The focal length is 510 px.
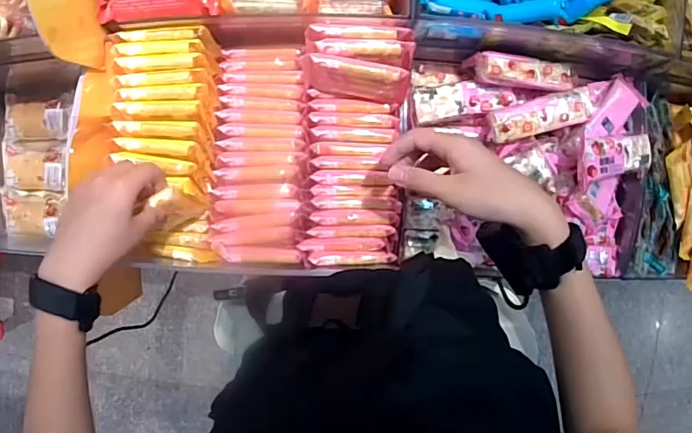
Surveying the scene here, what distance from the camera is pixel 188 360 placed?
136.8 cm

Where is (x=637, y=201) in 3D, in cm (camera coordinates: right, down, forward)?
(35.4, -2.0, 54.2)

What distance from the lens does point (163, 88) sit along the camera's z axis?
459 mm

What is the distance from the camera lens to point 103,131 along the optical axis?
1.508 feet

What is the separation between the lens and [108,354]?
136.2 cm

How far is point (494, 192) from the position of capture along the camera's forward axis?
36.2 centimetres

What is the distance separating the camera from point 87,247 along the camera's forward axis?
0.35 m

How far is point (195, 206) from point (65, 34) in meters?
0.21

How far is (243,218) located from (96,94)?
0.20 meters

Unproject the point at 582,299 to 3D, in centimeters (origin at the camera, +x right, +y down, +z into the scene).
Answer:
(17.8, 5.9, 34.8)

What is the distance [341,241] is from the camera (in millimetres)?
531

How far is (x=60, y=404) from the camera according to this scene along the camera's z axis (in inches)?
12.71

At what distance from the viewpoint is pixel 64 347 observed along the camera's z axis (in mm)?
327

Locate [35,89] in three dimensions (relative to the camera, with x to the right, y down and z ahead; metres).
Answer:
(-0.467, -0.200, 0.659)
